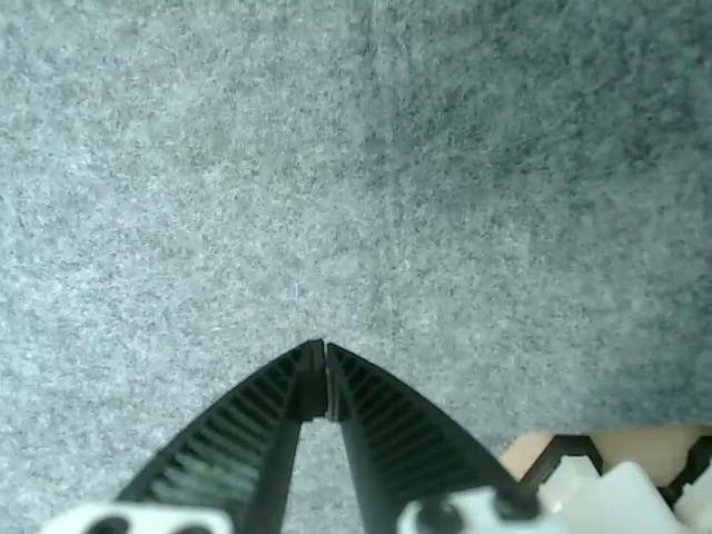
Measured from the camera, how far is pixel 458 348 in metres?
0.189

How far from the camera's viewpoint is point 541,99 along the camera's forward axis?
16.3cm

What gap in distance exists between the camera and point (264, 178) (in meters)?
0.179

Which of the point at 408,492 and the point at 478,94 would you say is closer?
the point at 408,492

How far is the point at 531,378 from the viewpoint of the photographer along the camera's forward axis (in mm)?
189

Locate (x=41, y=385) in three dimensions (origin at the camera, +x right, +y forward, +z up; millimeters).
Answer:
(-134, 216, -50)

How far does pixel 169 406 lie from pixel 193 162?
0.340 ft

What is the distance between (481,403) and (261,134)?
0.129 m

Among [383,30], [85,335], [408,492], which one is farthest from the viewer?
[85,335]

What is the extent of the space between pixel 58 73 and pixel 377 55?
0.112 meters

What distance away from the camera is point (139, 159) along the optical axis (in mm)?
182

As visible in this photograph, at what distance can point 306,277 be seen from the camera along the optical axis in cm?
18.8

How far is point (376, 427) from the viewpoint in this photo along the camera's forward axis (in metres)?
0.097

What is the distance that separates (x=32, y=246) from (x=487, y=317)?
0.177 metres

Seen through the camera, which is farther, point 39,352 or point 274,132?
point 39,352

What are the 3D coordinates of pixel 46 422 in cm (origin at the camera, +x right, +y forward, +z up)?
(-13.5, 22.1, -6.8)

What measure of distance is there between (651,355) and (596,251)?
0.045 metres

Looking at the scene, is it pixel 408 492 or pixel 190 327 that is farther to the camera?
pixel 190 327

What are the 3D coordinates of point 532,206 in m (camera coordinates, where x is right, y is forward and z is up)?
(0.061, 0.173, 0.021)

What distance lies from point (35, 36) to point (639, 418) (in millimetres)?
258

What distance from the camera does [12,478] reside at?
9.15 inches

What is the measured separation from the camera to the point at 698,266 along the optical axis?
174 mm

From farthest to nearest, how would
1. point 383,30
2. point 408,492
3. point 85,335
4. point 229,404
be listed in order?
1. point 85,335
2. point 383,30
3. point 229,404
4. point 408,492
